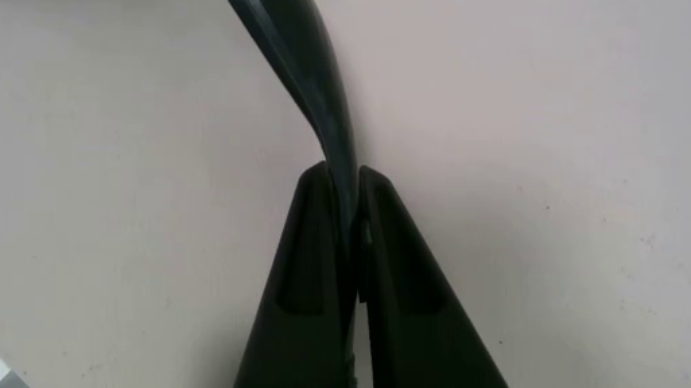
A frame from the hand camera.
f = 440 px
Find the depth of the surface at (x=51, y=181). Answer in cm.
Roughly 10.6 cm from the viewpoint.
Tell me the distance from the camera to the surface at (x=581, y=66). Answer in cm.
Close to 13.6 cm.
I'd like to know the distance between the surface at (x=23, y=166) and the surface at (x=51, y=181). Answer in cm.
Close to 0.8 cm.
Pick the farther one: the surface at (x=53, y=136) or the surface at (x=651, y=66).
I'd go with the surface at (x=651, y=66).
